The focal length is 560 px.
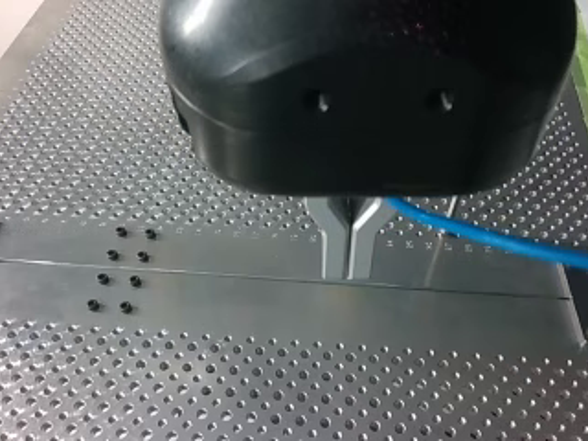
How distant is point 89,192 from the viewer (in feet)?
2.034

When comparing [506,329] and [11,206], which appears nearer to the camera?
[506,329]

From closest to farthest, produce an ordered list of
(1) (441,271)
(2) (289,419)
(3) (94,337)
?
(2) (289,419)
(3) (94,337)
(1) (441,271)

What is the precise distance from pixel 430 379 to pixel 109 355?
10.92 inches

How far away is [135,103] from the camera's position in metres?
0.727

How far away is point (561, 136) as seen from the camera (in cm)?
68.8

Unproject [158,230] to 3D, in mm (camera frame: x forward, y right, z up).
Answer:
(583, -140, -11)

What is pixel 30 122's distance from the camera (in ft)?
2.297

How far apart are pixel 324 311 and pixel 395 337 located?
0.227ft

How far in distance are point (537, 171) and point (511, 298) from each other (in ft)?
0.628

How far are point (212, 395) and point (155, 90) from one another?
442 mm

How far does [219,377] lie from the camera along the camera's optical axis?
47.1cm

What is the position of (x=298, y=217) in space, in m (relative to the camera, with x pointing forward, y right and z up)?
(0.596, 0.005, 0.003)

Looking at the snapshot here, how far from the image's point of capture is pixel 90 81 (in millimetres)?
759

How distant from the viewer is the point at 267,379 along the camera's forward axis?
0.470m

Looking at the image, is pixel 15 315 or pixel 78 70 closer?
pixel 15 315

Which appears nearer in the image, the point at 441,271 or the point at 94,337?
the point at 94,337

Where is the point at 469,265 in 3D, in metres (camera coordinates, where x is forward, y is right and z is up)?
(0.554, 0.175, -0.045)

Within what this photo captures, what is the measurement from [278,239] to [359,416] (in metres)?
0.200

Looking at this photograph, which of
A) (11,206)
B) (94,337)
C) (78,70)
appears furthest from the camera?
(78,70)

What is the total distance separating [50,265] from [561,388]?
18.94 inches

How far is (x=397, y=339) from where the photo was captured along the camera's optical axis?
0.497 meters

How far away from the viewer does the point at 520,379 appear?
47.0cm
